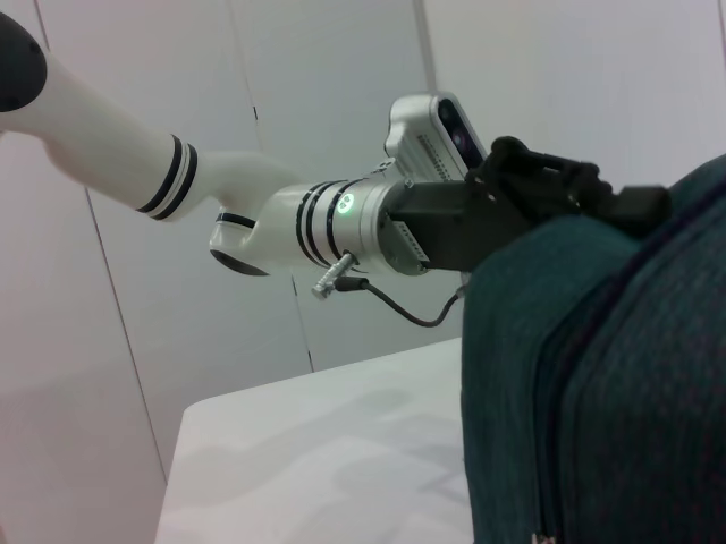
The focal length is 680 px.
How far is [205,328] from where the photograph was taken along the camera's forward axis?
1.456 metres

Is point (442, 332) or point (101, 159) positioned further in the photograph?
point (442, 332)

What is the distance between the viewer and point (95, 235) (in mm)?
1406

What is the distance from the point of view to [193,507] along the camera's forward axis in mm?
483

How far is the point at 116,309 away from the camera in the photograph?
1.434 m

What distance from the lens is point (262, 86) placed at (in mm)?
1371

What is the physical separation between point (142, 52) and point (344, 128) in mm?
415

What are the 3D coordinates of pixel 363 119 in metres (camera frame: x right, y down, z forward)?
(-0.014, -0.314, 1.393)

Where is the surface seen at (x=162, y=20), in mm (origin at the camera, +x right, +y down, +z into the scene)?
(-401, -489, 1337)

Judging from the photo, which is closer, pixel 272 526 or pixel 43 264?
pixel 272 526

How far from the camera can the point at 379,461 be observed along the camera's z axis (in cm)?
50.6

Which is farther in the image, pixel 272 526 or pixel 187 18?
pixel 187 18

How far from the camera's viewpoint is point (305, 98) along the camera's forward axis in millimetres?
1380

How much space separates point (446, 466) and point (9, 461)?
127.9 cm

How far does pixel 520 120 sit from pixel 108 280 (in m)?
0.892

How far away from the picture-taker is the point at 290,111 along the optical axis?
1383 mm

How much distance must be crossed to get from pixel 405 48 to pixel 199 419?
96.5cm

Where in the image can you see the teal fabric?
[613, 374]
